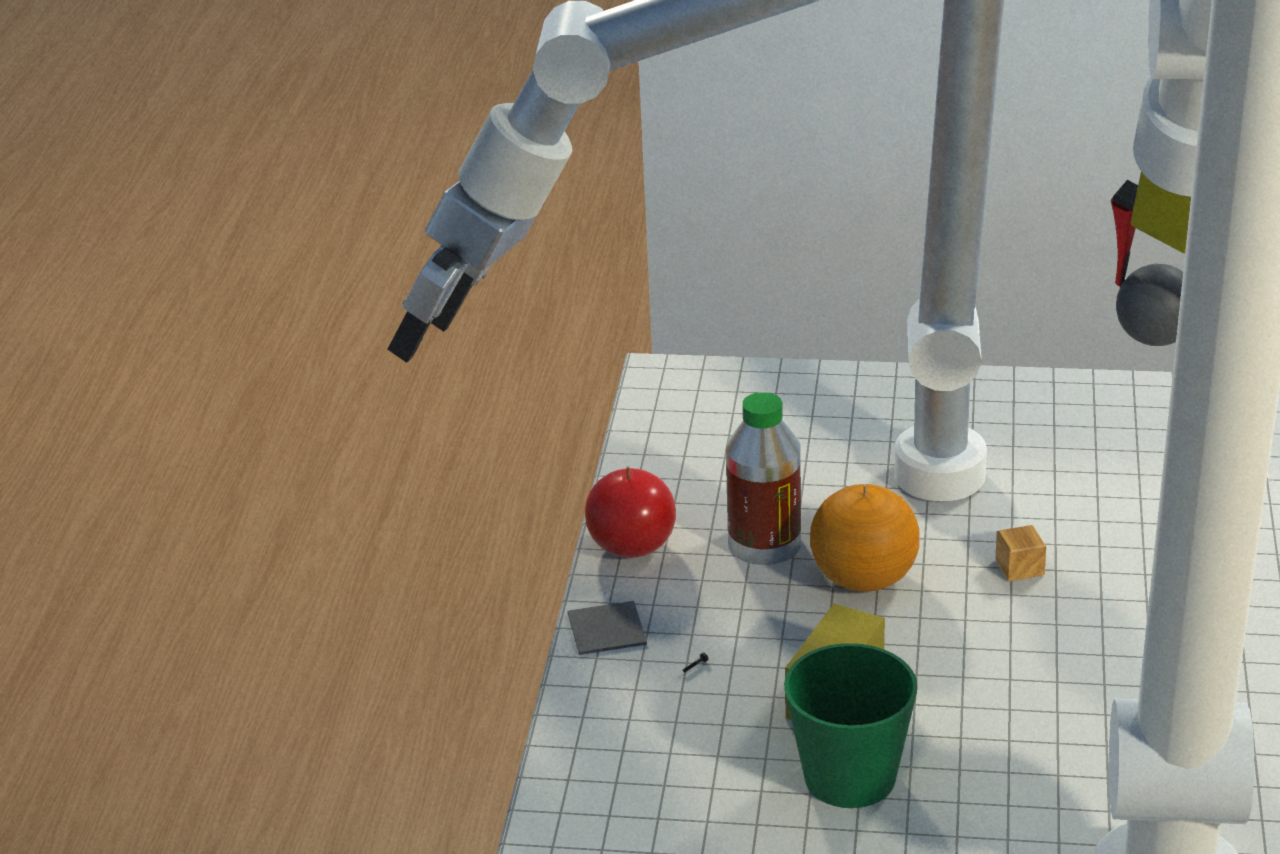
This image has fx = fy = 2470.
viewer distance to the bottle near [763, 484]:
1.86 m
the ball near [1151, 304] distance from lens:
1.67 m
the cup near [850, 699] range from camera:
1.70 m
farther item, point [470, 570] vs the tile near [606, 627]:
point [470, 570]
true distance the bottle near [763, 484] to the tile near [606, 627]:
0.16 m
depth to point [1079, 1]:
2.16 m
